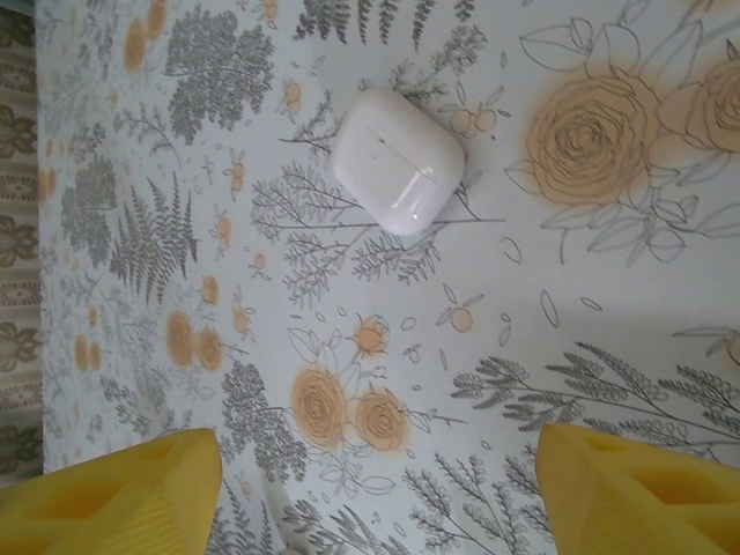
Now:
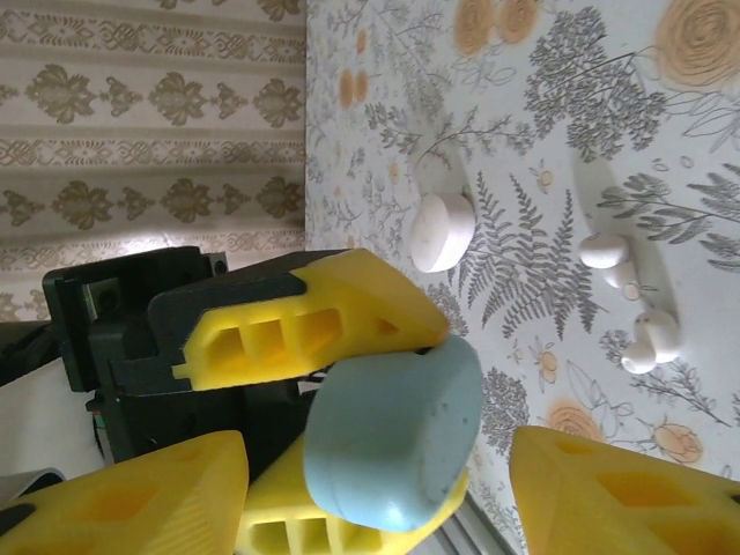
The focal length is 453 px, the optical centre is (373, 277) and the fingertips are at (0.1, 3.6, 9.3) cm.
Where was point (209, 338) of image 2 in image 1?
out of view
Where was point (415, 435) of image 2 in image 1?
out of view
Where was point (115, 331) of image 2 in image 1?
out of view
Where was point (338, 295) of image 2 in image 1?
out of view
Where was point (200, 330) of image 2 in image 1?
out of view
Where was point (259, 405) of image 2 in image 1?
out of view
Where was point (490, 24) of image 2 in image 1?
[192, 348]
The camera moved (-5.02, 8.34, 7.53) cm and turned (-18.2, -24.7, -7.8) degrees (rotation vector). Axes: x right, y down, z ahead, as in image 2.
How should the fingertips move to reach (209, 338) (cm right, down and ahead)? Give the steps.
Same point in image 1: out of view, so can't triangulate
Estimated depth: about 10.9 cm
Right of the camera = (x - centre x) * depth / focal length = (209 - 373) * 10.9 / 453 = -3.9 cm
Down from the camera = (y - centre y) * depth / focal length = (338 - 277) * 10.9 / 453 = 1.5 cm
Offset = (right, down, depth) - fingertips = (-3.9, 1.5, 10.9) - (0.1, 3.6, 9.3) = (-4.0, -2.1, 1.6) cm
Would the fingertips close on that exact spot? no
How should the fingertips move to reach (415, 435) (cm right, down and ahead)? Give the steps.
Same point in image 1: out of view, so can't triangulate
Estimated depth: about 9.1 cm
Right of the camera = (x - centre x) * depth / focal length = (415 - 373) * 9.1 / 453 = 0.8 cm
Down from the camera = (y - centre y) * depth / focal length = (435 - 277) * 9.1 / 453 = 3.2 cm
Offset = (right, down, depth) - fingertips = (0.8, 3.2, 9.1) - (0.1, 3.6, 9.3) = (0.7, -0.4, -0.2) cm
Would the fingertips close on that exact spot? yes
